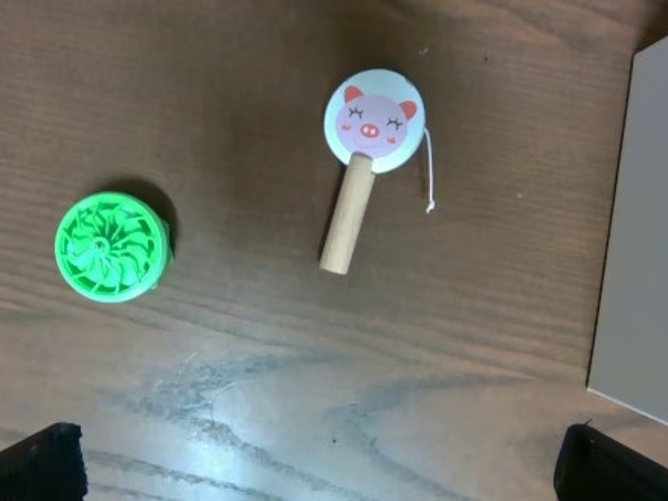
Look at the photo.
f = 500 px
(1) The wooden handle remains still. In the picture, must the green toy travel down or up to get to it?
Solution: Up
(2) Measured against the green toy, does the wooden handle sit left or right in the frame?
Solution: Right
(3) Is the white face disc located up or down from the green toy, as seen in the picture?
Solution: Up
(4) In this photo, with respect to the white face disc, does the green toy appear left or right?
Solution: Left
(5) With the gripper camera view in mind, would the white face disc be narrower than 0.063 m? True or false?
Solution: True
